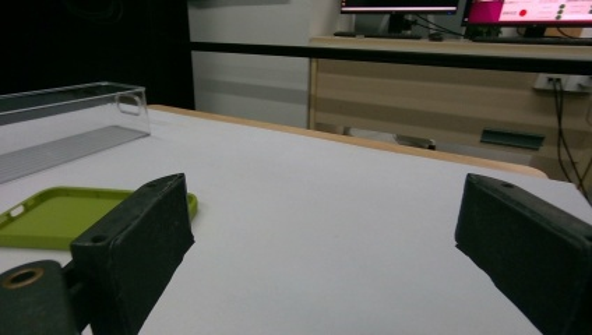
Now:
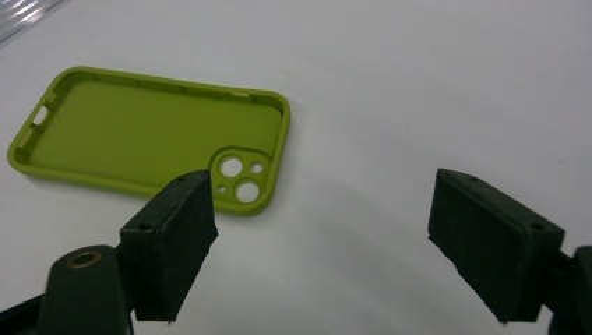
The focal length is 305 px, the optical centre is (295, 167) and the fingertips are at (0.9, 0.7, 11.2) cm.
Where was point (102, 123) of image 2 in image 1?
[64, 215]
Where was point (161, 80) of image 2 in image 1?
[115, 191]
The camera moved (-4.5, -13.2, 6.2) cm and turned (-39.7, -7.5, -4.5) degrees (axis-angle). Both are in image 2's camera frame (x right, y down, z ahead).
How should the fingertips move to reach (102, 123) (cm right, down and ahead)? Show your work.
Same point in image 1: (64, 215)
Lens distortion: small
With the camera's turn undone = (64, 215) rotated by (39.7, 7.5, 4.5) degrees = (97, -28)
Shift in y = -28 - 123 = -151 px
Pixels from centre = -28 - 167 = -195 px
Depth = (focal length · move down - pixels from centre · move ahead) / shift = (305 · (-13.2) - (-195) · 6.2) / (-151) = (-4026 - (-1209)) / (-151) = -2817 / (-151) = 18.7 cm
Right of the camera ≈ -12.0 cm
Down from the camera ≈ -2.7 cm
Offset = (right, down, depth) - fingertips = (-12.0, -2.7, 18.7) - (0.9, 0.7, 11.2) = (-12.9, -3.4, 7.5) cm
Would the fingertips close on that exact spot? no
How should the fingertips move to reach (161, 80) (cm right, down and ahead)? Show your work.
Same point in image 1: (115, 191)
Lens distortion: small
With the camera's turn undone = (115, 191) rotated by (39.7, 7.5, 4.5) degrees = (140, -58)
Shift in y = -58 - 80 = -138 px
Pixels from centre = -58 - 167 = -225 px
Depth = (focal length · move down - pixels from centre · move ahead) / shift = (305 · (-13.2) - (-225) · 6.2) / (-138) = (-4026 - (-1395)) / (-138) = -2631 / (-138) = 19.1 cm
Right of the camera = (x - centre x) · depth / focal length = (161 - 295) · 19.1 / 305 = -8.4 cm
Down from the camera = (y - centre y) · depth / focal length = (80 - 167) · 19.1 / 305 = -5.4 cm
Offset = (right, down, depth) - fingertips = (-8.4, -5.4, 19.1) - (0.9, 0.7, 11.2) = (-9.3, -6.1, 7.9) cm
Would the fingertips close on that exact spot? no
